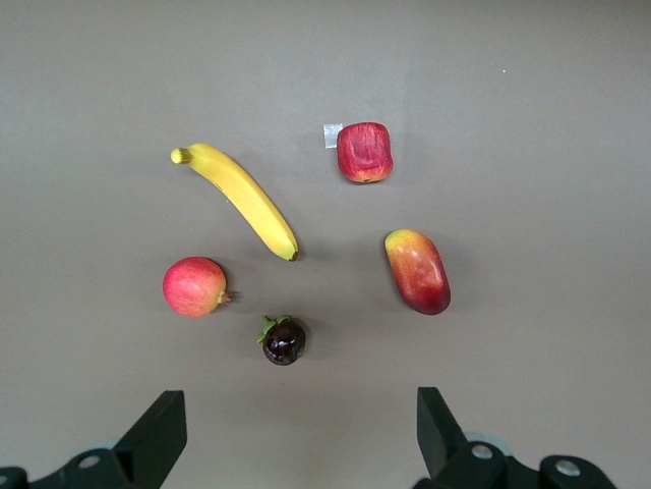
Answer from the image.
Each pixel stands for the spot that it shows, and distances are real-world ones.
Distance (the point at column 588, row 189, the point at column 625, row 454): 40.7 cm
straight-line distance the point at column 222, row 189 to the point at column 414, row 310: 29.3 cm
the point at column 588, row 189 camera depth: 51.6 cm
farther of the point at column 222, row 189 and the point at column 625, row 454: the point at column 625, row 454
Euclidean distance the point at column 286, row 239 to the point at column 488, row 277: 28.2 cm
